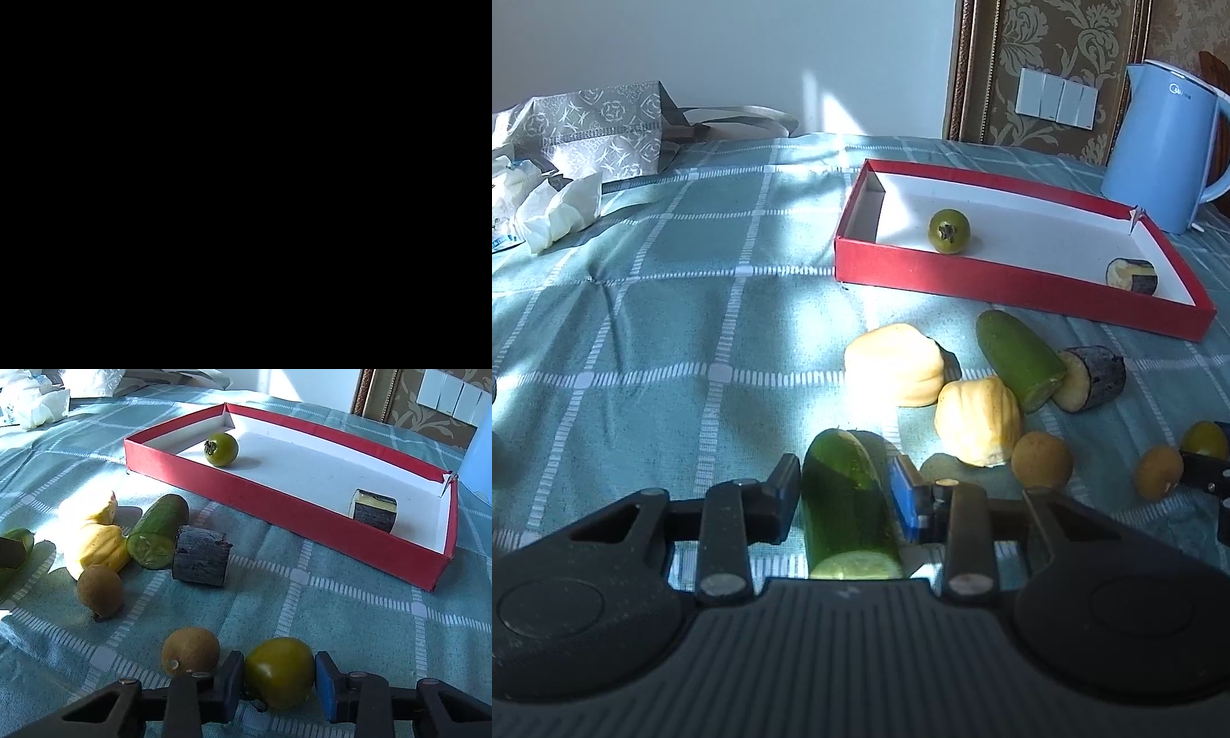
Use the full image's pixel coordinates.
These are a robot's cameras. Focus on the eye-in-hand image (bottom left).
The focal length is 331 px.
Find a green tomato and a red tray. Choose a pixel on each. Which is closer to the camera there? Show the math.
Green tomato: at (279, 670), depth: about 13.0 cm
Red tray: at (282, 499), depth: about 24.2 cm
Compare the depths: 13.0 < 24.2
Answer: green tomato
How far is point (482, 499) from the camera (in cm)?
40.3
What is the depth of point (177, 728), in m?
0.066
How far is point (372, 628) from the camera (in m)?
0.208
